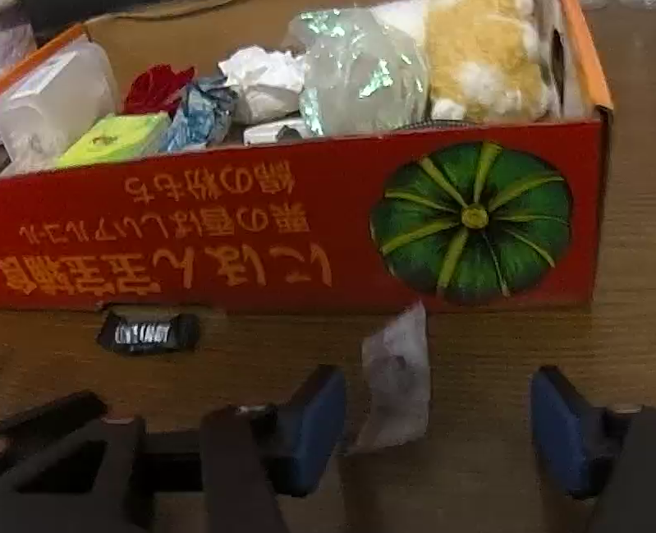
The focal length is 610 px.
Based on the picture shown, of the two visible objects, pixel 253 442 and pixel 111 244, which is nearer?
pixel 253 442

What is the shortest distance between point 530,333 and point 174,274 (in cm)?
12.5

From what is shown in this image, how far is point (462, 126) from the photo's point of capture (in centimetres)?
15.3

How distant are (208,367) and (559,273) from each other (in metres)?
0.12

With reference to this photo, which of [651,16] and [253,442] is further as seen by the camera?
[651,16]

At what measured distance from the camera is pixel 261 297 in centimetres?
21.6

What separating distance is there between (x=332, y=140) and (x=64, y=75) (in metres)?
0.25

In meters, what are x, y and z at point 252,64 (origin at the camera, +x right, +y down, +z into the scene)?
(-0.047, -0.116, 0.342)

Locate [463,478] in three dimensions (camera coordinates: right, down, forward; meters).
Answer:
(0.035, 0.058, 0.155)

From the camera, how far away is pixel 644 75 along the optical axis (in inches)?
12.28

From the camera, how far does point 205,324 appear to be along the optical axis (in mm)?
227

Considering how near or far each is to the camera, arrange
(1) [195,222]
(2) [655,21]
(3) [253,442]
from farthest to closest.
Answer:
(2) [655,21] → (1) [195,222] → (3) [253,442]

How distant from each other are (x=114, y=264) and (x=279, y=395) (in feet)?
0.26

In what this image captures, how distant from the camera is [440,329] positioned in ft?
0.65

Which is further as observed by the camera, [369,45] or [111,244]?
[369,45]

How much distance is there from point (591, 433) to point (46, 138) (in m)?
0.33

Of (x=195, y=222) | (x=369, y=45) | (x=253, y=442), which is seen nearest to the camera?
(x=253, y=442)

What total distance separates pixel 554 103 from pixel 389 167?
0.13 meters

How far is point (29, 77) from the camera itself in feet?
1.13

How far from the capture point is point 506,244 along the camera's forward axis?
176mm

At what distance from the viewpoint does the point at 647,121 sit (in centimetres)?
27.2

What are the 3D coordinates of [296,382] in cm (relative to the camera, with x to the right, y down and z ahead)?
(-1.1, 3.7, 19.5)

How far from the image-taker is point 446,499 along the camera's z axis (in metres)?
0.15
